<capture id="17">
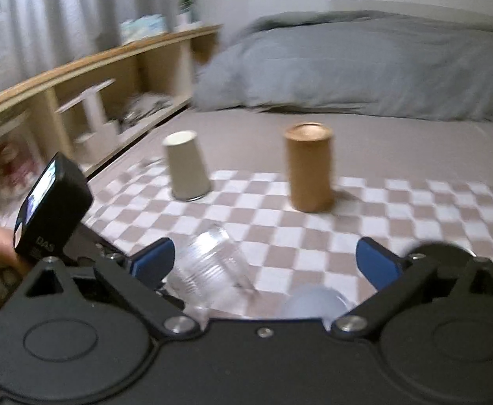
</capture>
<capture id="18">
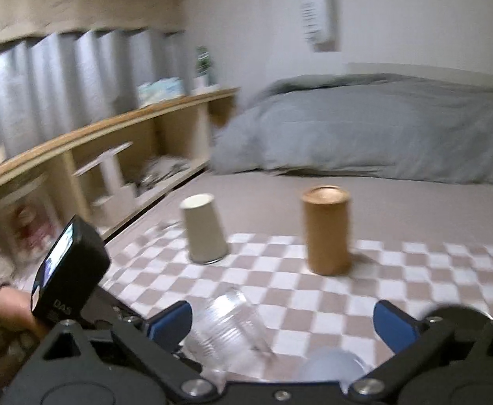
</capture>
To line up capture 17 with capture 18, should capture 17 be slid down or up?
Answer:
down
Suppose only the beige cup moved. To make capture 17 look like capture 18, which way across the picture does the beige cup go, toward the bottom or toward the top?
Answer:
toward the bottom
